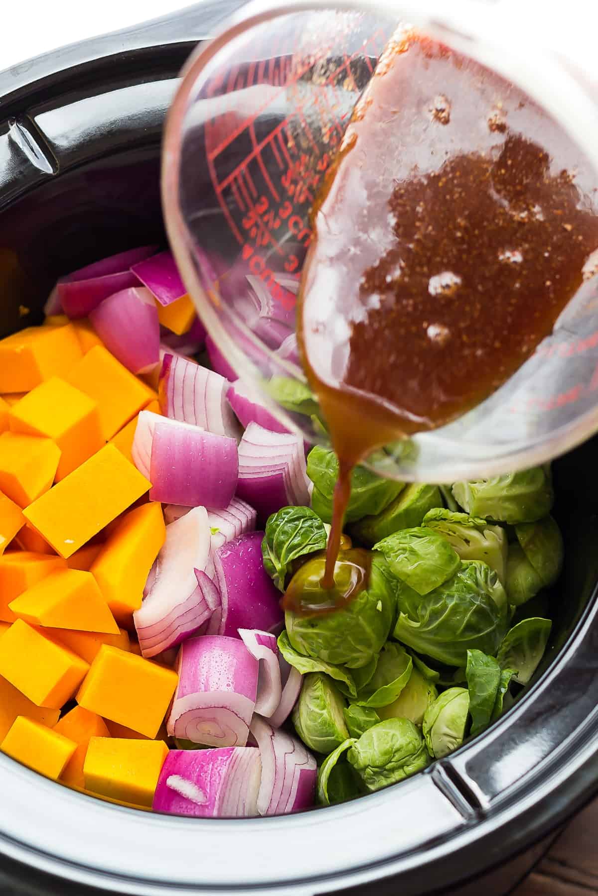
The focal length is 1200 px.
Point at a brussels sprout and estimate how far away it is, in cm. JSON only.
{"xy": [457, 616], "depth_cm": 37.2}
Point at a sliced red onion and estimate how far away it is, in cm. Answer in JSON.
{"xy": [178, 588], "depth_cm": 39.2}
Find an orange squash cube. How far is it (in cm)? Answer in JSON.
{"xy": [86, 500], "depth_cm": 39.3}
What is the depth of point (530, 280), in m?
0.299
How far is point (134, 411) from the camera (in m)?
0.425
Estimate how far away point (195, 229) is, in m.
0.307
